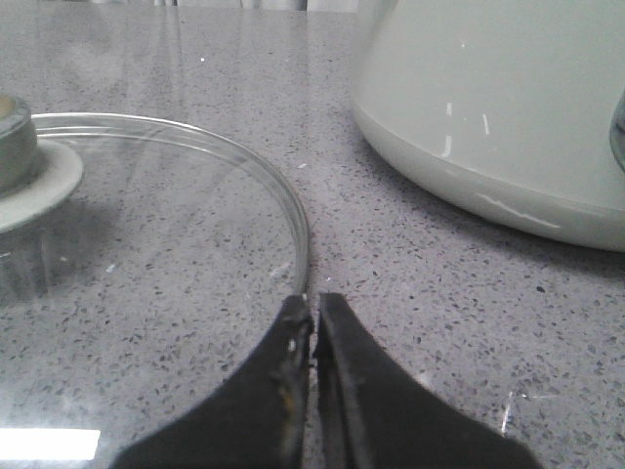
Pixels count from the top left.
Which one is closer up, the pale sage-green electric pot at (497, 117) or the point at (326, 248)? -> pale sage-green electric pot at (497, 117)
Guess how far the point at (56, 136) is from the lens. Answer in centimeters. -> 29.0
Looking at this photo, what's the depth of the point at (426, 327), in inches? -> 7.1
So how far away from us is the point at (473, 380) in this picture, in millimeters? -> 161
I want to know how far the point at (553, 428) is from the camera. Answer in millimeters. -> 148
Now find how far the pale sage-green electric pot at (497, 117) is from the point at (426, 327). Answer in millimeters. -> 83
